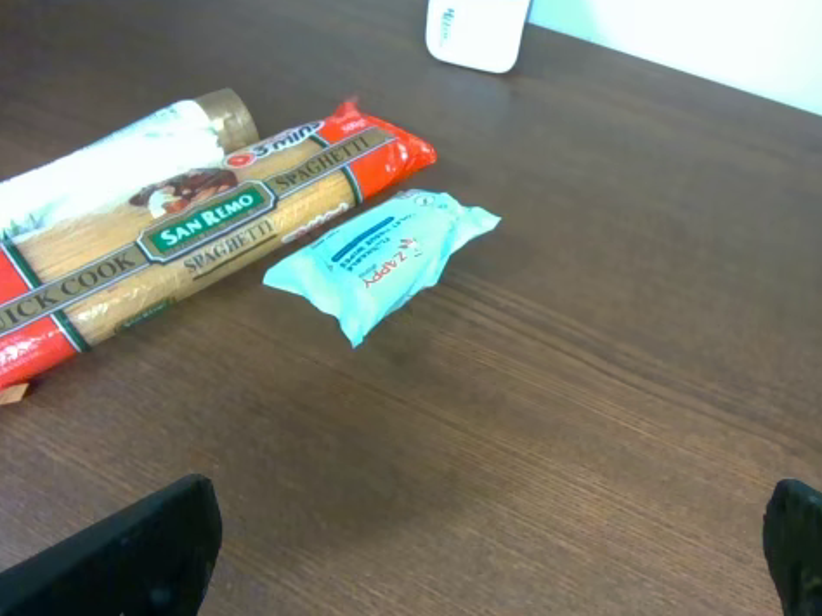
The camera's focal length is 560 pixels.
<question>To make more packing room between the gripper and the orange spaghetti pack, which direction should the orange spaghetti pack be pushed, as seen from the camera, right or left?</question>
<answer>Left</answer>
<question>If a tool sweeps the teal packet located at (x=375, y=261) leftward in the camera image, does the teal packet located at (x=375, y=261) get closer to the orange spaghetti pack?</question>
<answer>Yes</answer>
